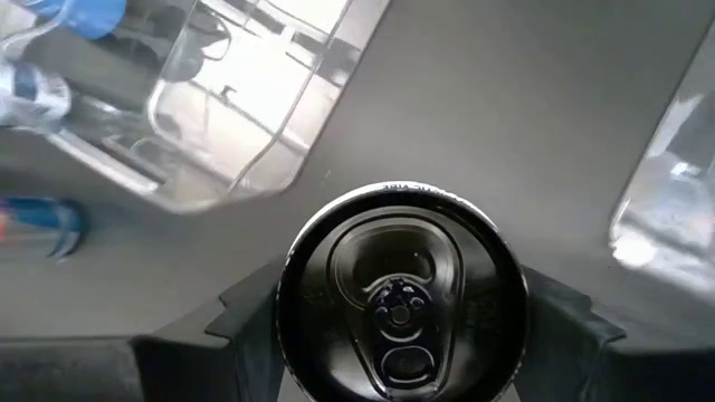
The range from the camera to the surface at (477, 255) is 3.3 inches.
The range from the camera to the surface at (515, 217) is 10.5 inches.
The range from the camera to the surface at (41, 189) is 13.0 inches.
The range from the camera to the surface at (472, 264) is 3.3 inches.
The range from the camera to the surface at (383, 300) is 3.2 inches.
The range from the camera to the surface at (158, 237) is 12.2 inches.
